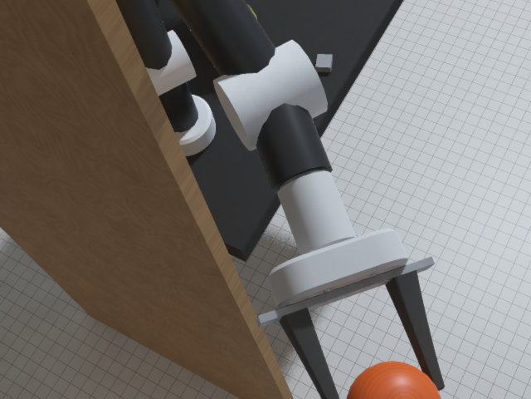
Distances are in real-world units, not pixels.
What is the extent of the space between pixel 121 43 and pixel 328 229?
0.617ft

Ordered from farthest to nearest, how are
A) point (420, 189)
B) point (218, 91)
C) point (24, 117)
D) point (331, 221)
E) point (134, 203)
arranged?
point (420, 189)
point (134, 203)
point (24, 117)
point (218, 91)
point (331, 221)

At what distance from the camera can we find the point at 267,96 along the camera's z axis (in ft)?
1.750

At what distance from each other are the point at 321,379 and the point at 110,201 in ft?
1.333

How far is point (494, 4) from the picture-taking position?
79.81 inches

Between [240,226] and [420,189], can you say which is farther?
[420,189]

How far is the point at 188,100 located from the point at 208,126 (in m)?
0.051

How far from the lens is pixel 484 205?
1.753 meters

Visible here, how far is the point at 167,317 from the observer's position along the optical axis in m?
1.252

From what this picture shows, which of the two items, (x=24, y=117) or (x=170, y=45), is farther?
(x=170, y=45)

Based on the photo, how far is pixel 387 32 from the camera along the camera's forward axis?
203.5cm

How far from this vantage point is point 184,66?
851mm

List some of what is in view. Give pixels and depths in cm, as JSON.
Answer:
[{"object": "block", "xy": [323, 62], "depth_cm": 100.0}]

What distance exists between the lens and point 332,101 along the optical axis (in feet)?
3.219

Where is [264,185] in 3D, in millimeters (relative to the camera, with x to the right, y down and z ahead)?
(-2, -17, 936)

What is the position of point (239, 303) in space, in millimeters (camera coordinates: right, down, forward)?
(-32, 128, 928)

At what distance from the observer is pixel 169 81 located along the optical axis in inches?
33.64

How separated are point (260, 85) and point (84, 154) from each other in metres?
0.264
